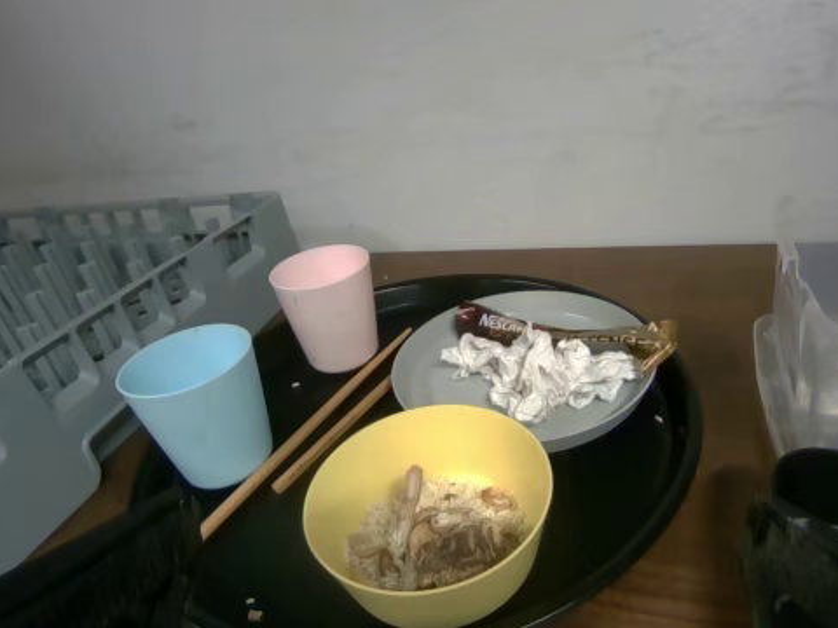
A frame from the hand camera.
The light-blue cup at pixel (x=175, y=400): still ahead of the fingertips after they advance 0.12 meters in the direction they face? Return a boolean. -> True
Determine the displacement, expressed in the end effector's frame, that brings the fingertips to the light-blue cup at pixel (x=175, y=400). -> Left 15.8 centimeters, down 9.8 centimeters and forward 18.5 centimeters
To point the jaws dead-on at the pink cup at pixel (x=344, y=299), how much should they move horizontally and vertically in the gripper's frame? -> Left 9.2 centimeters and down 9.3 centimeters
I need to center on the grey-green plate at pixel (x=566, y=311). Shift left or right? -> Right
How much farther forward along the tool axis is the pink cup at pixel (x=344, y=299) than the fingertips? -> 31.1 centimeters
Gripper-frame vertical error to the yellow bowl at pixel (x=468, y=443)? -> Down 13.1 centimeters
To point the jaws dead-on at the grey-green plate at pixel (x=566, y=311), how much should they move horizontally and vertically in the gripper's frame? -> Right 7.9 centimeters and down 12.1 centimeters
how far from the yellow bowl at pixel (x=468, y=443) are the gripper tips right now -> 23.1 centimeters
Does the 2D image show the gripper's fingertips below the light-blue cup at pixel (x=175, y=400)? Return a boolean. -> True
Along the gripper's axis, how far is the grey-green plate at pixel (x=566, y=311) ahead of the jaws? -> 35.3 centimeters
